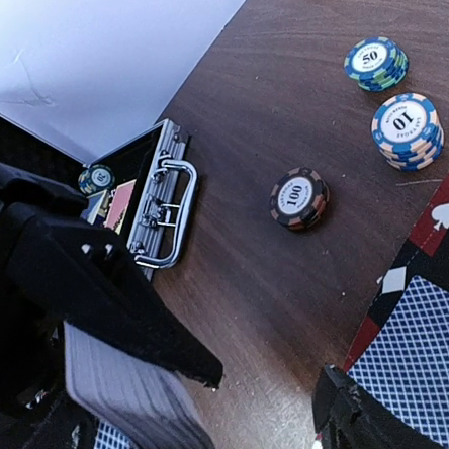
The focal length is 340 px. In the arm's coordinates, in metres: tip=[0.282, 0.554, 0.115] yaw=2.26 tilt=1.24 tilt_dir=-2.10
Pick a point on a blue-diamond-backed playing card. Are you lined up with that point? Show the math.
Blue-diamond-backed playing card: pixel (441, 363)
Going straight down, the gripper lands at: (205, 390)
Gap right in the image ≈ 0.052 m
Gap up in the image ≈ 0.002 m
Image right, in the arm's axes = (cos(yaw), sin(yaw)) = (cos(2.26), sin(2.26)) = (-0.636, 0.772)
Image up, in the arm's axes = (-sin(yaw), cos(yaw)) = (-0.772, -0.636)
Move = gap right × image right + gap up × image up = 0.052 × (-0.636, 0.772) + 0.002 × (-0.772, -0.636) = (-0.035, 0.039) m
New position = tip + move = (0.282, 0.554) + (-0.035, 0.039) = (0.247, 0.593) m
Length of the move = √((-0.035)² + 0.039²) = 0.052 m
Lined up (within 0.02 m)? 0.052 ≥ 0.02, so no
